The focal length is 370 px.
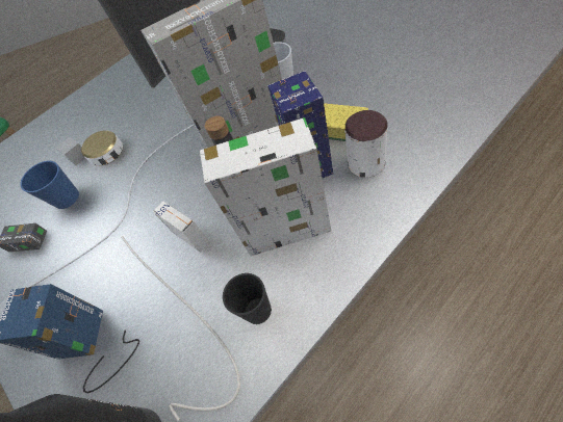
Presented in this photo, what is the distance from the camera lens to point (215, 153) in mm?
514

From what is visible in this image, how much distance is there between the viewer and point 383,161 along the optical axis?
0.690m

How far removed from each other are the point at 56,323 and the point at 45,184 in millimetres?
391

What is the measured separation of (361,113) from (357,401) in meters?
0.942

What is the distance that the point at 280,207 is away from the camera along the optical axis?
1.869 ft

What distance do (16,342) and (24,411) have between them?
22.3cm

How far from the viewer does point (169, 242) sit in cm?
72.5

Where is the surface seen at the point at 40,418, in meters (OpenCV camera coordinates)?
(-0.236, 0.204, 0.367)

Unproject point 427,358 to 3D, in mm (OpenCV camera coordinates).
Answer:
(484, 488, 1185)

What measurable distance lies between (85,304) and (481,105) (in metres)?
0.842

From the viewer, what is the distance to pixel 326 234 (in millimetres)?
663

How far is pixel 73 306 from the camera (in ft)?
1.981

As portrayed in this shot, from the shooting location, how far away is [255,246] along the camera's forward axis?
2.124 feet

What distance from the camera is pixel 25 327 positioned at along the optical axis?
1.752 feet

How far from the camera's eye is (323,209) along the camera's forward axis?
23.65 inches

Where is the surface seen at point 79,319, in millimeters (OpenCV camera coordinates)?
(-328, 177, 612)

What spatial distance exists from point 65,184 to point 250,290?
0.487 m
